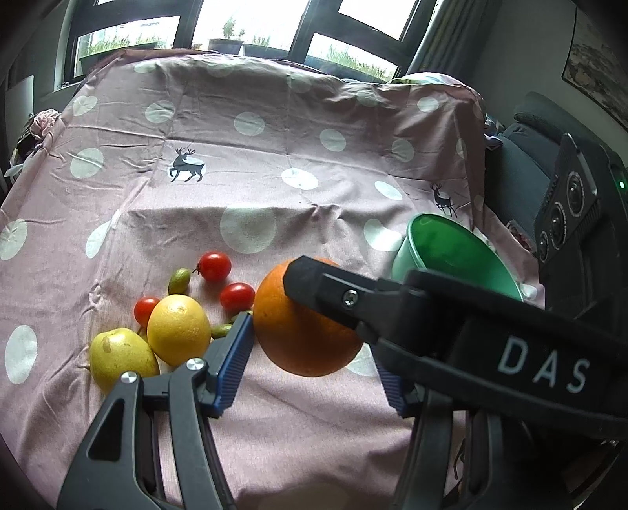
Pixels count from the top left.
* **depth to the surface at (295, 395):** 0.168 m
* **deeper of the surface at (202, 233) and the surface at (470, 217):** the surface at (470, 217)
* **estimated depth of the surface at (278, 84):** 0.466 m
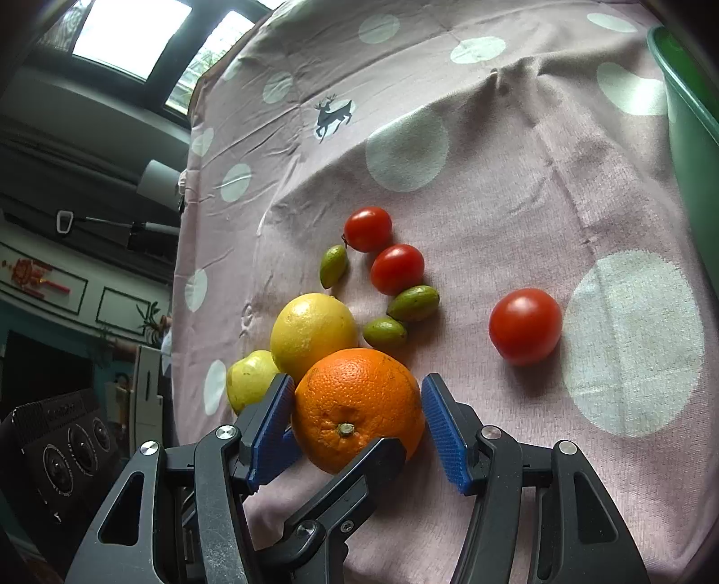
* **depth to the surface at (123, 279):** 1.676 m
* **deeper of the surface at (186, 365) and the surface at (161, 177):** the surface at (161, 177)
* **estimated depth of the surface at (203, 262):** 0.396 m
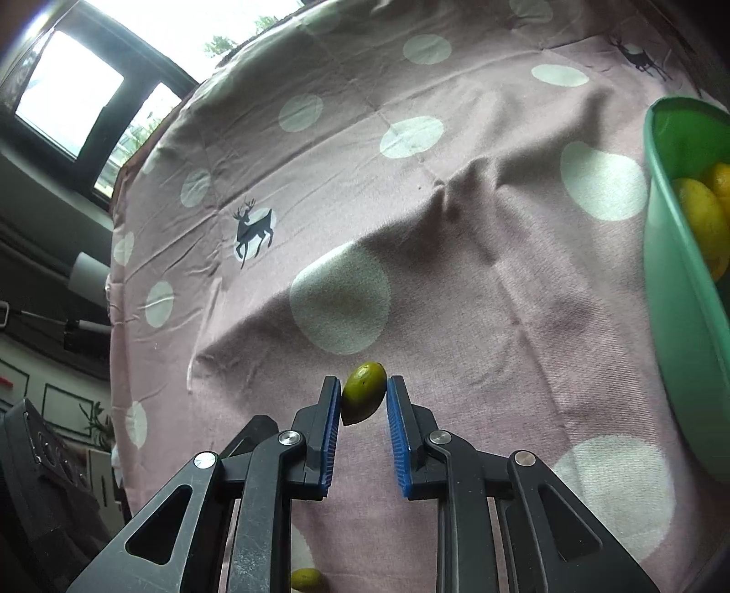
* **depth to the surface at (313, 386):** 0.176 m
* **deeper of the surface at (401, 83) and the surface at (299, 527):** the surface at (401, 83)
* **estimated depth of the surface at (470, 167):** 0.137 m
